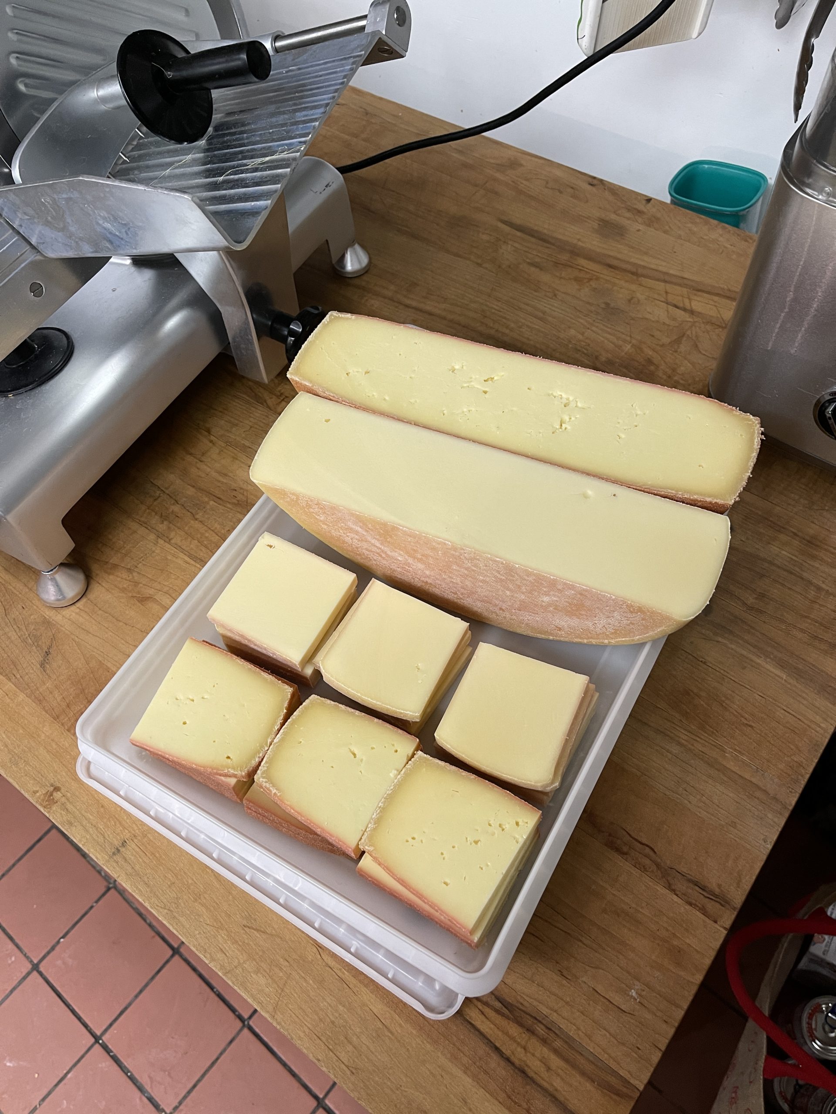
am i right that the white plastic container near (318, 871) is further from camera than the teal plastic container near (721, 192)
No.
Estimate depth: the square cheese slice near (448, 844). (in centimetres)
~63.6 cm.
Compare the point at (613, 353) with the rectangular cheese block near (490, 528): which one is closer to the camera?
The rectangular cheese block near (490, 528).
Is the point at (688, 283) further back in the scene than the point at (564, 541)?
Yes.
I want to know how far the point at (456, 481) is from the camera. (in centimetres)
~70.4 cm.
Now find how far the white plastic container near (318, 871) is from the teal plastic container near (721, 192). (in centimetres)
~81.1 cm.
